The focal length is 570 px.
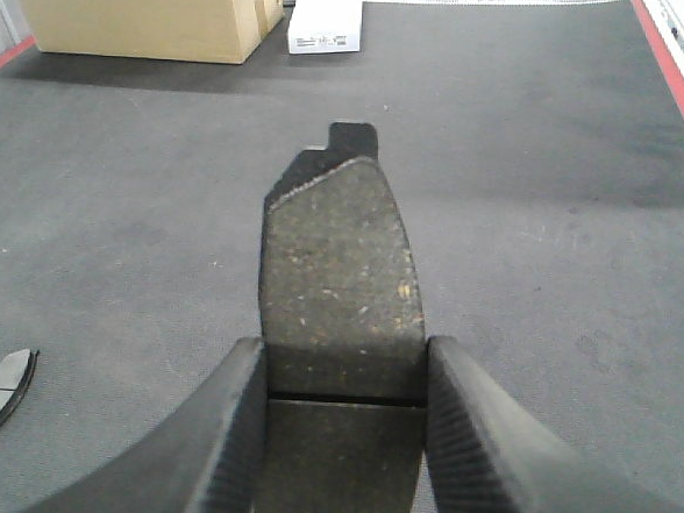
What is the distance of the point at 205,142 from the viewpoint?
893mm

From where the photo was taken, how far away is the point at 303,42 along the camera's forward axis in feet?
3.58

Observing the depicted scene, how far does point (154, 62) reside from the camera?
3.678 feet

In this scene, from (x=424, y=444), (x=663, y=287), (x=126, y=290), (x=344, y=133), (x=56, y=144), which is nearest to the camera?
(x=424, y=444)

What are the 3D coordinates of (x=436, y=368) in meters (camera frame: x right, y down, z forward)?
(0.019, 0.022, 0.115)

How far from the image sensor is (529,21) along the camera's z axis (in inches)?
45.01

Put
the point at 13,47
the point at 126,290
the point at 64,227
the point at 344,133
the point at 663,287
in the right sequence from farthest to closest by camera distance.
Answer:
the point at 13,47, the point at 64,227, the point at 126,290, the point at 663,287, the point at 344,133

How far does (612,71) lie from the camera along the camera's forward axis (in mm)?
971

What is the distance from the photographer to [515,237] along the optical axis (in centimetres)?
68.5

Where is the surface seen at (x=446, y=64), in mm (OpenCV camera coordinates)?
(189, -349, 1036)

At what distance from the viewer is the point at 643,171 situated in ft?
2.50

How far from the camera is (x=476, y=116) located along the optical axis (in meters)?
0.90

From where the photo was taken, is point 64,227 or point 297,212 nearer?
point 297,212

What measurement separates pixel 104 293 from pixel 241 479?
622 mm

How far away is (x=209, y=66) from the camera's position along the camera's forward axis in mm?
1091

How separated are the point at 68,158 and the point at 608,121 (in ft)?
2.68

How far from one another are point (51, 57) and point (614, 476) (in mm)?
1338

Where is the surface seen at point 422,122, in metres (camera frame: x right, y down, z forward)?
(0.127, -0.210, 0.895)

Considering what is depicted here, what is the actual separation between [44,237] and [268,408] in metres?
0.73

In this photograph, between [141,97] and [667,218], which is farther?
[141,97]

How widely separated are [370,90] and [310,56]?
184 mm

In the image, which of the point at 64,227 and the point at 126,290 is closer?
the point at 126,290

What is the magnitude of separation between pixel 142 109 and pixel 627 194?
0.77 metres
